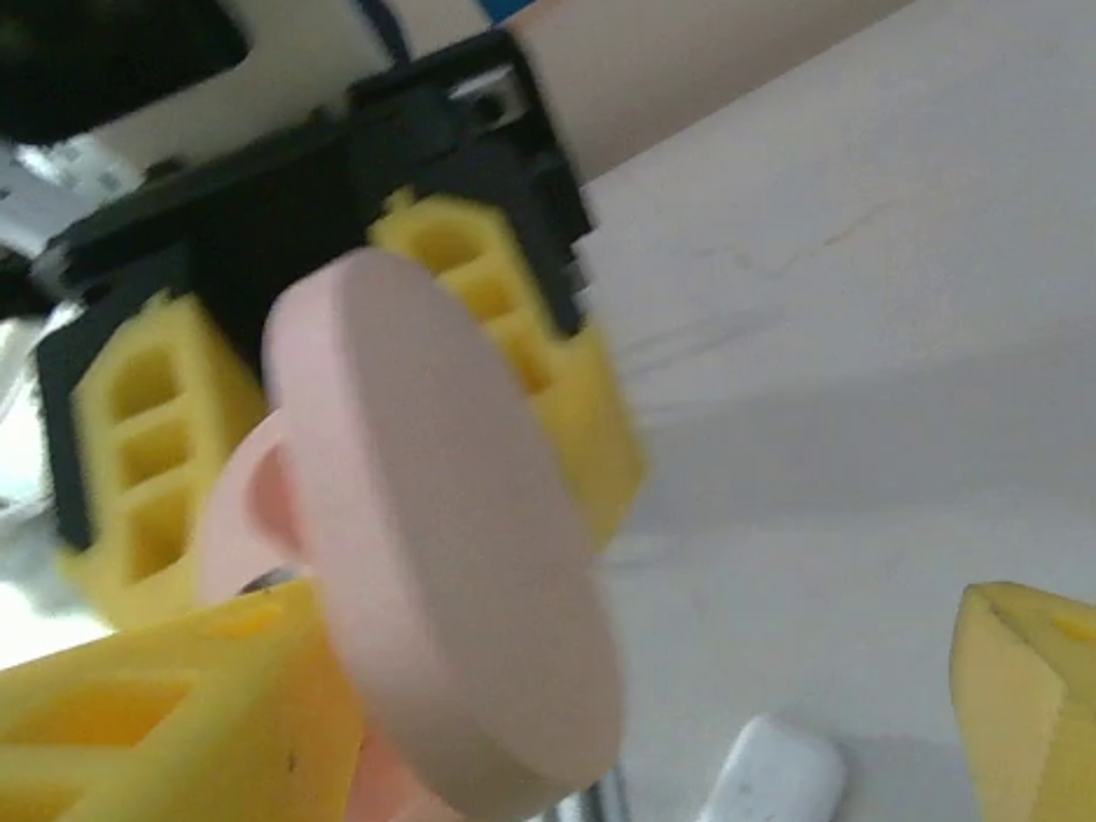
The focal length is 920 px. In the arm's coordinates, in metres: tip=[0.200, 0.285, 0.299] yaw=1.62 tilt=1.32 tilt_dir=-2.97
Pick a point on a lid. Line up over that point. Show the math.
Lid: pixel (449, 540)
Spot straight below the gripper: below the picture
Offset right in the picture: about -0.009 m
Offset up in the picture: about -0.002 m
Picture right, in the arm's axes = (cos(yaw), sin(yaw)) = (cos(1.62), sin(1.62)) = (-0.049, 0.999)
Picture up, in the arm's axes = (-sin(yaw), cos(yaw)) = (-0.999, -0.049)
Move = offset right * picture right + offset up * picture up = -0.009 * (-0.049, 0.999) + (-0.002) * (-0.999, -0.049) = (0.002, -0.009) m
Goal = tip + move = (0.200, 0.285) + (0.002, -0.009) = (0.202, 0.276) m
Distance to move = sqrt(0.002^2 + (-0.009)^2) = 0.009 m
Lined up to begin with (within 0.02 m)? 0.009 < 0.02, so yes
